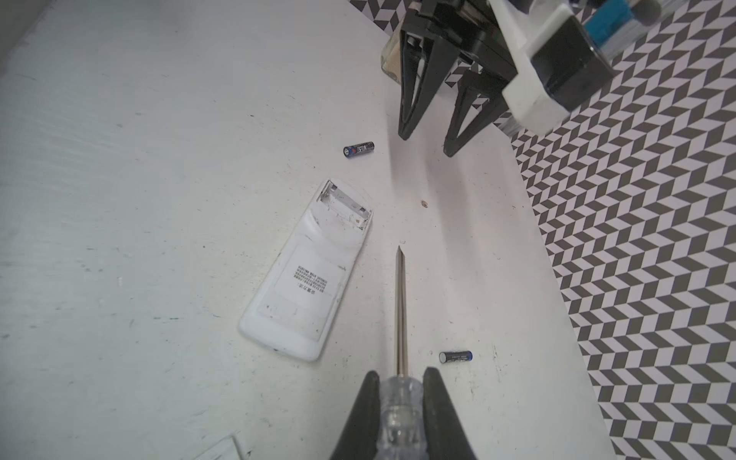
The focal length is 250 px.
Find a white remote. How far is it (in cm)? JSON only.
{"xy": [289, 313], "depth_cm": 17.8}
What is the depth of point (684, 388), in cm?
38.1
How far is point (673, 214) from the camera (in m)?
0.431
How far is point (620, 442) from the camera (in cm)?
42.0
